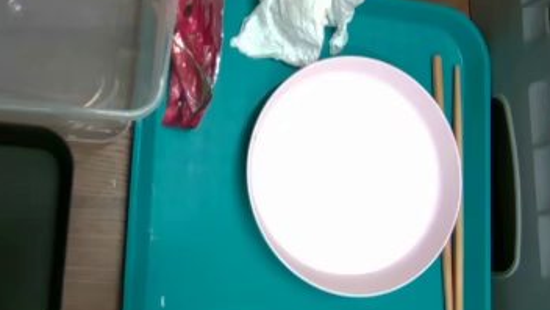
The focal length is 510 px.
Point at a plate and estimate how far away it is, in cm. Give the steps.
Pixel: (352, 157)
Edges: (354, 57), (354, 295)
Size in pixels = 295 - 57 = 238 px
Actual size: about 18.9 cm
Depth = focal length * actual size / size in pixels = 510 * 18.9 / 238 = 40.5 cm
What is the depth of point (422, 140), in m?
0.435
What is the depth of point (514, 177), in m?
0.424
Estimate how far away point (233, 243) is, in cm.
38.7
